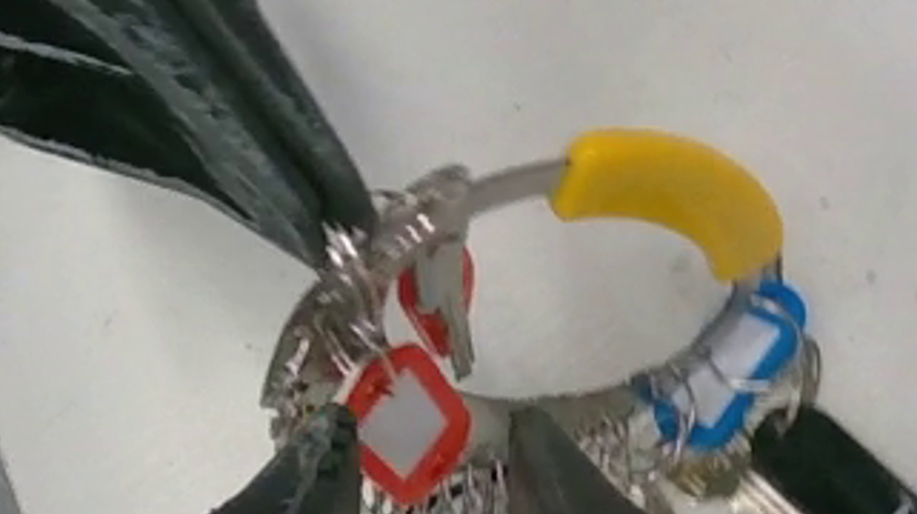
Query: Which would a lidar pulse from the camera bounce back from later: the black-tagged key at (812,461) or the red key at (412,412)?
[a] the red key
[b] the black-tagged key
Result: [b] the black-tagged key
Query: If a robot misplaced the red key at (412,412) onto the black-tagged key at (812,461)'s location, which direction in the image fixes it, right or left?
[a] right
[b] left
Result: [b] left
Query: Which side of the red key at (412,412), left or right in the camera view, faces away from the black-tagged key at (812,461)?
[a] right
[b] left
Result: [b] left
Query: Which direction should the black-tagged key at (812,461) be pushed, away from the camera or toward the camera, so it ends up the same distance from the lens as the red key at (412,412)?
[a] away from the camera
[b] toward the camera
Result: [b] toward the camera
